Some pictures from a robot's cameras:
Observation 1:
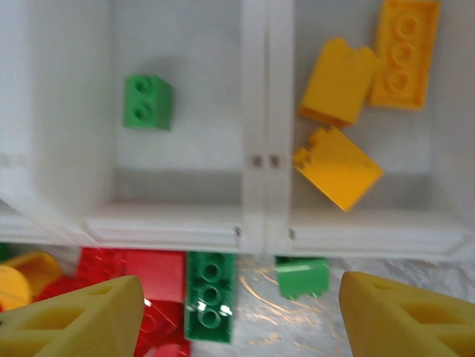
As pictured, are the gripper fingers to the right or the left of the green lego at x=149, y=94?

right

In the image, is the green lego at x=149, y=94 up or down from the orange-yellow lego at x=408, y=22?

down

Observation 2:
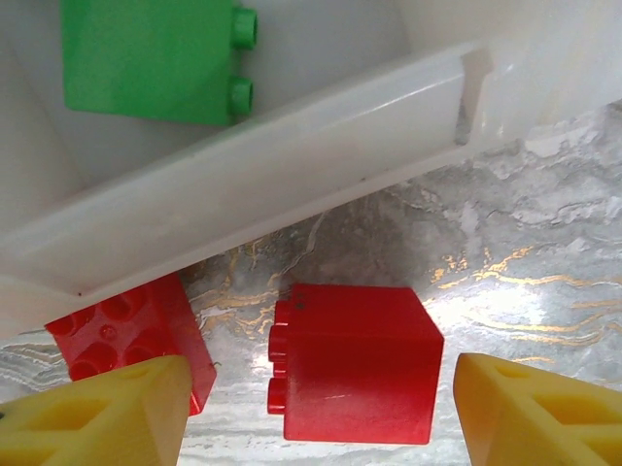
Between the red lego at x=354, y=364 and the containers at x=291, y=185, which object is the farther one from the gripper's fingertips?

the containers

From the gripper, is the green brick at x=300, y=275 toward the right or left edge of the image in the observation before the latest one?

right

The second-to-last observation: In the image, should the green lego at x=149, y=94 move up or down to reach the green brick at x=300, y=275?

down

